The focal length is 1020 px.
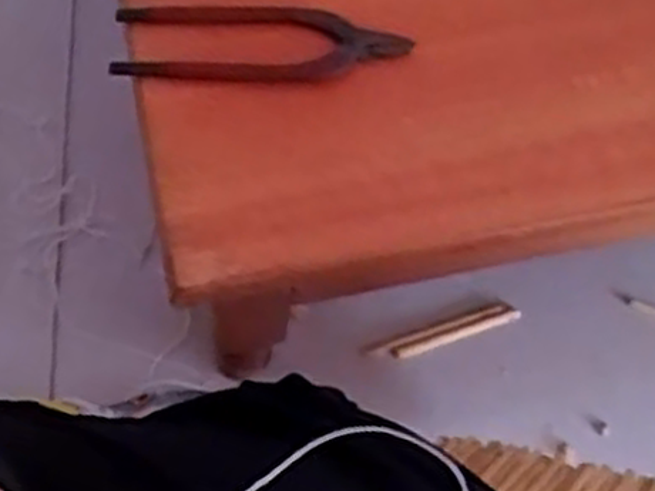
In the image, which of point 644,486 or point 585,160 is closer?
point 585,160

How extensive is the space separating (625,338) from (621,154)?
0.239 m

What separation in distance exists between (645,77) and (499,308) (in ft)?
0.775

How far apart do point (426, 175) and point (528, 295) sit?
0.810 ft

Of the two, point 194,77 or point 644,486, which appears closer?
point 194,77

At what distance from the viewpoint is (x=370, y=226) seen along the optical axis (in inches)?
19.75

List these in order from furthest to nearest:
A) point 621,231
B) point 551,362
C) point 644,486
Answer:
point 551,362 → point 644,486 → point 621,231

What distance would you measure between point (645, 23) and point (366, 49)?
0.527 feet

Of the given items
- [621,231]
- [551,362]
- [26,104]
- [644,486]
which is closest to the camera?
[621,231]

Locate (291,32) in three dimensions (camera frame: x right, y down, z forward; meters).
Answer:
(-0.020, -0.116, 0.545)

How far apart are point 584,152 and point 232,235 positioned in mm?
192

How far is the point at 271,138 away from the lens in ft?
1.721

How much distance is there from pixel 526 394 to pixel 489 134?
245 millimetres

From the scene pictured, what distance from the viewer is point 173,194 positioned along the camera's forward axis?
1.641 ft

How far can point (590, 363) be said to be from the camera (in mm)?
725

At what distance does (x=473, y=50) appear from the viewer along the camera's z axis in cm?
56.0

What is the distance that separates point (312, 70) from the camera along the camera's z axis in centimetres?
54.2

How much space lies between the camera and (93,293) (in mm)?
741

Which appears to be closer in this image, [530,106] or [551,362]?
[530,106]

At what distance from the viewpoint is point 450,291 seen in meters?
0.742

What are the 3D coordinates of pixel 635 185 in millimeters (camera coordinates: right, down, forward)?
(160, -31, 528)

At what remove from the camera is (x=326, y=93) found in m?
0.539

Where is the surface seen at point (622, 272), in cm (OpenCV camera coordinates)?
(21.6, 2.0, 74.6)
